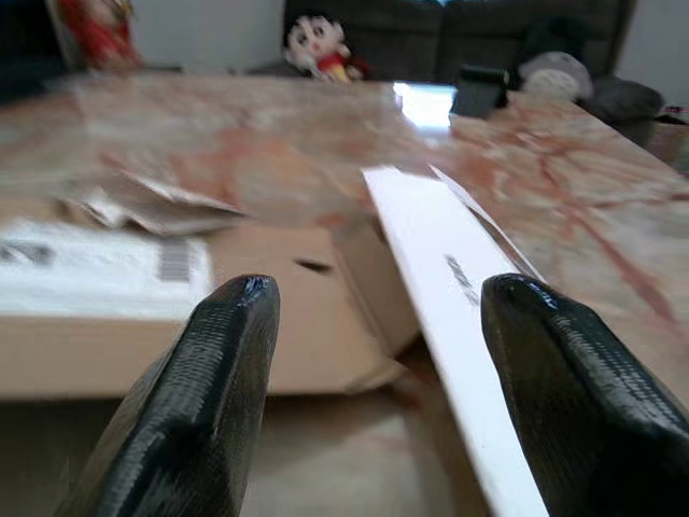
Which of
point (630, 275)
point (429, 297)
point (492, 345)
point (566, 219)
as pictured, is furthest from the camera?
point (566, 219)

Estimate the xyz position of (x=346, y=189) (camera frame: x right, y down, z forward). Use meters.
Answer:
(-0.002, -0.063, 0.399)

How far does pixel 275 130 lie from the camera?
55.3cm

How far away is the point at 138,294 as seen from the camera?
0.643ft

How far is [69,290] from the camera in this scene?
0.605ft

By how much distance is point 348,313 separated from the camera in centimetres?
22.8

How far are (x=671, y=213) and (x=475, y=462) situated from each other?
1.198 ft

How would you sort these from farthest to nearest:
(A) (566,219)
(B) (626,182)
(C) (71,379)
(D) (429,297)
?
1. (B) (626,182)
2. (A) (566,219)
3. (D) (429,297)
4. (C) (71,379)

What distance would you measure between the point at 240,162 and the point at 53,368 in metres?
0.333

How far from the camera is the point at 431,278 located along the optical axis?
0.694 feet

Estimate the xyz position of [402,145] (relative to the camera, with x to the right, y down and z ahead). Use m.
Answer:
(0.063, -0.132, 0.517)

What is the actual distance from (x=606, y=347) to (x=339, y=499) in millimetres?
125

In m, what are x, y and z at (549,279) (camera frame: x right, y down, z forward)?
(0.132, 0.014, 0.288)

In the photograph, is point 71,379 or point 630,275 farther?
point 630,275

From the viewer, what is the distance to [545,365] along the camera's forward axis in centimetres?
7.3

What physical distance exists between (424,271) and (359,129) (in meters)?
0.396

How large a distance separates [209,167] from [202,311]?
38.8 centimetres

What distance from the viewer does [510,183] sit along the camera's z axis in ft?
1.413

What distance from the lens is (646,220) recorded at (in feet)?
1.217

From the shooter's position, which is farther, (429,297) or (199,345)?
(429,297)

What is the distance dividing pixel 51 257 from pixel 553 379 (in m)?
0.215

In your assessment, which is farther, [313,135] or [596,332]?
[313,135]

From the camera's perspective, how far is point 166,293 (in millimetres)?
202
